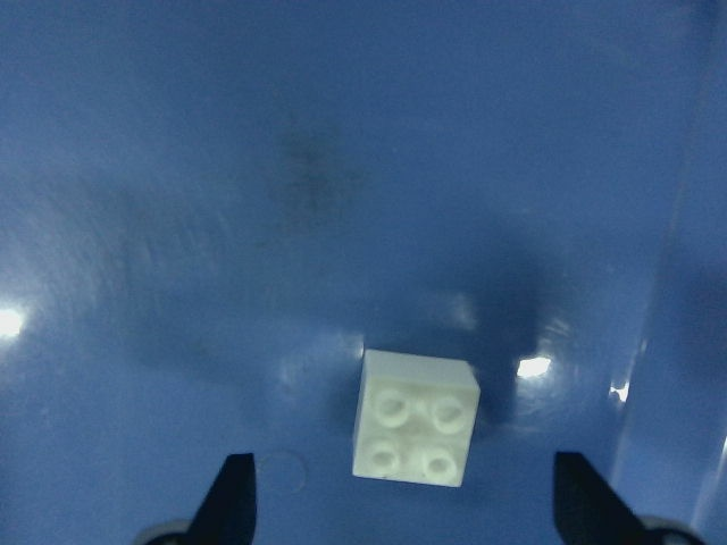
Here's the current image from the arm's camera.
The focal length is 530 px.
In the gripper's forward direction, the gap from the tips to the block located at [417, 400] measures 0.6 cm.
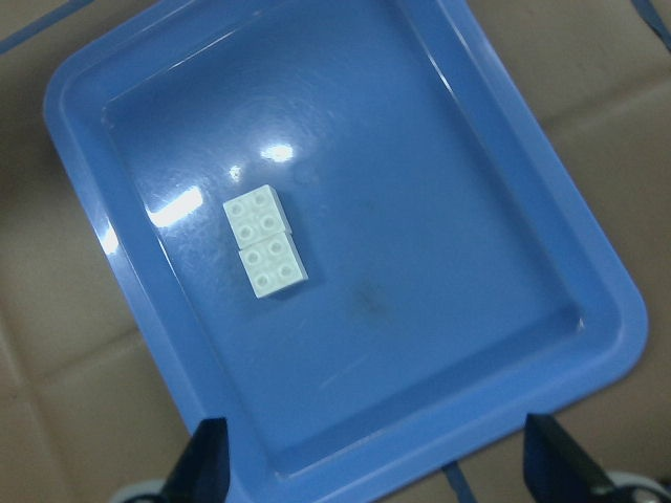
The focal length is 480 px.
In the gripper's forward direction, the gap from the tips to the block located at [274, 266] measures 14.3 cm.
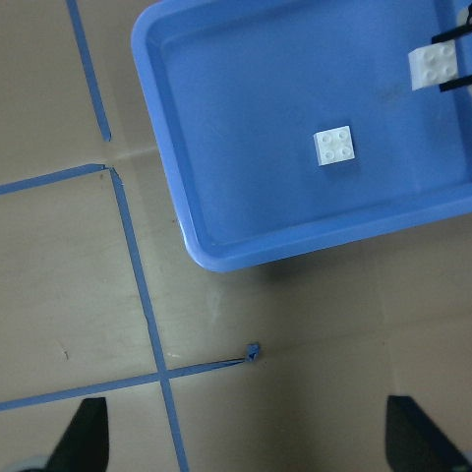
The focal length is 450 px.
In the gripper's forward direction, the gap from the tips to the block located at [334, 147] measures 30.0 cm.
